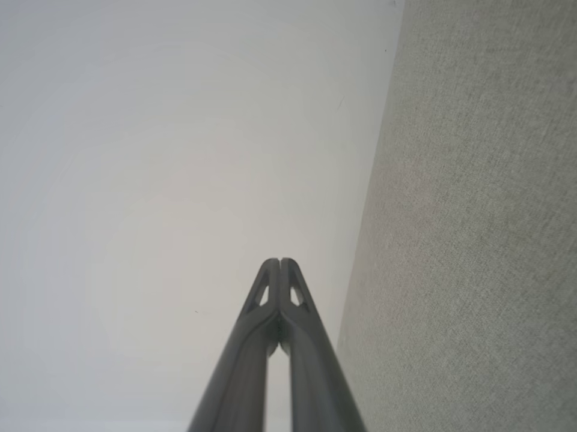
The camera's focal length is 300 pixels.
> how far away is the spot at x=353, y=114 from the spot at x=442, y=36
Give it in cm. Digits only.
33.2
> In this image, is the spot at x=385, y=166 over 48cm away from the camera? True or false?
false
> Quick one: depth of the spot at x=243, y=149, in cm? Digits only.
52.7
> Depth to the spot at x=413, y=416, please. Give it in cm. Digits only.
21.8
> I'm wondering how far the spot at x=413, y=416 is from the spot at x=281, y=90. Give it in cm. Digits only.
47.6
